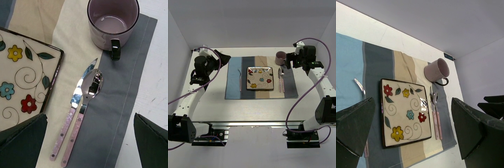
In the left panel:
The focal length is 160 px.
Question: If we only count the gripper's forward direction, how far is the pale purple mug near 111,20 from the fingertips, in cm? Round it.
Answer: 27 centimetres forward.

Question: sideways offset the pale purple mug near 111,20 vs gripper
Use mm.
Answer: From here, 36 millimetres to the right.

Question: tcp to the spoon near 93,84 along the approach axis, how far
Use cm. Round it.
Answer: About 16 centimetres.

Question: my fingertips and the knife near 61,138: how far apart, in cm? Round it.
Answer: Around 21 centimetres, I'd say.

